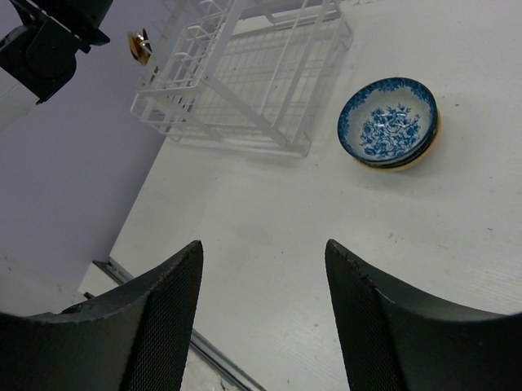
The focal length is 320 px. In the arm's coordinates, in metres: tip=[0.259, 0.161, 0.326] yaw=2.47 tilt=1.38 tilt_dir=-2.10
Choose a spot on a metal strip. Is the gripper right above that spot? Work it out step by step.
Metal strip: pixel (229, 371)
Where the gripper would land: (416, 310)
Offset right in the picture ≈ -0.284 m
Offset up in the picture ≈ -0.070 m
Picture right, in the arm's axes = (cos(yaw), sin(yaw)) = (cos(2.47), sin(2.47)) = (-0.783, 0.622)
Picture up, in the arm's axes = (-sin(yaw), cos(yaw)) = (-0.622, -0.783)
Move = offset right × picture right + offset up × picture up = -0.284 × (-0.783, 0.622) + (-0.070) × (-0.622, -0.783) = (0.266, -0.122) m
Target = tip + move = (0.259, 0.161) + (0.266, -0.122) = (0.525, 0.039) m
Length of the move = √(0.266² + (-0.122)²) = 0.293 m
Lined up (within 0.02 m)? 0.293 ≥ 0.02, so no
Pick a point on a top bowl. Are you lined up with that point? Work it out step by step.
Top bowl: pixel (387, 121)
Where the gripper would land: (416, 310)
Offset right in the picture ≈ 0.017 m (measured parallel to the ground, though from here the point appears left of the landing spot)
Offset up in the picture ≈ 0.242 m
Picture right, in the arm's axes = (cos(yaw), sin(yaw)) = (cos(2.47), sin(2.47)) = (-0.783, 0.622)
Picture up, in the arm's axes = (-sin(yaw), cos(yaw)) = (-0.622, -0.783)
Move = offset right × picture right + offset up × picture up = 0.017 × (-0.783, 0.622) + 0.242 × (-0.622, -0.783) = (-0.164, -0.179) m
Target = tip + move = (0.259, 0.161) + (-0.164, -0.179) = (0.095, -0.018) m
Length of the move = √((-0.164)² + (-0.179)²) = 0.243 m
Lined up (within 0.02 m)? 0.243 ≥ 0.02, so no
